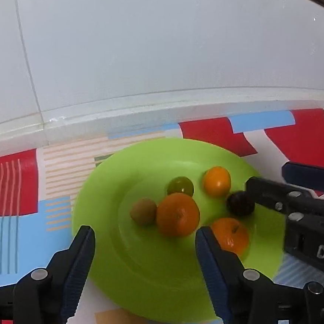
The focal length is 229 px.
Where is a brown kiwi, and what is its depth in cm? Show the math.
Position in the image: (143, 212)
Opposite edges: (141, 225), (145, 198)
Apparent size = sqrt((145 - 141)**2 + (225 - 198)**2) = 27 px
Physical size ~ 2.6 cm
Distance = focal length * physical size / apparent size = 229 * 2.6 / 27 = 22.1 cm
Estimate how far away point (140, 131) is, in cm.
31.0
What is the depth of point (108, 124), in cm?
30.2
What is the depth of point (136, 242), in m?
0.210
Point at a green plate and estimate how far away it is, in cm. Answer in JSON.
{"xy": [110, 255], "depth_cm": 19.3}
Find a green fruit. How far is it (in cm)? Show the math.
Position in the image: (179, 185)
Opposite edges: (167, 185), (193, 186)
Apparent size = sqrt((193 - 167)**2 + (186 - 185)**2) = 26 px
Physical size ~ 2.8 cm
Distance = focal length * physical size / apparent size = 229 * 2.8 / 26 = 24.7 cm
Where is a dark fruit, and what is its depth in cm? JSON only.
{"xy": [239, 204], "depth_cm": 21.3}
